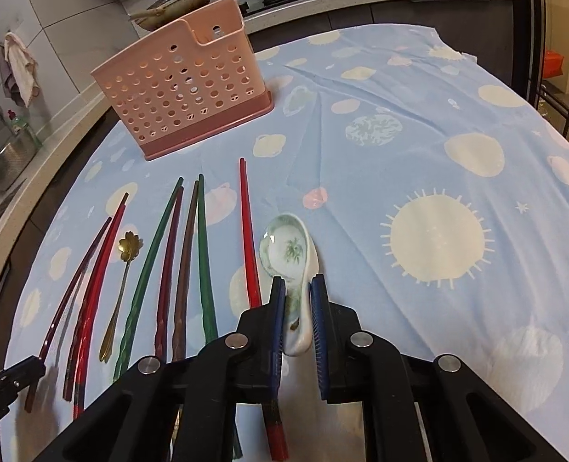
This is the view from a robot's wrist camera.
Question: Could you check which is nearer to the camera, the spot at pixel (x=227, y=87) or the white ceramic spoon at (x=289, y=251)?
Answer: The white ceramic spoon at (x=289, y=251).

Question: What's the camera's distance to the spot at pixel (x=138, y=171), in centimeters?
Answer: 33.6 centimeters.

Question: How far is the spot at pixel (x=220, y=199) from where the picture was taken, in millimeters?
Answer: 239 millimeters.

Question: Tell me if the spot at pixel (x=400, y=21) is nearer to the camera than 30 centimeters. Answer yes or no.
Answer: No.

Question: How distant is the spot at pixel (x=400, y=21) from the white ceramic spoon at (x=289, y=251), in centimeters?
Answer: 79.4 centimeters.

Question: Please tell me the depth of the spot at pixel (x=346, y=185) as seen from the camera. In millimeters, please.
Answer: 202 millimeters.

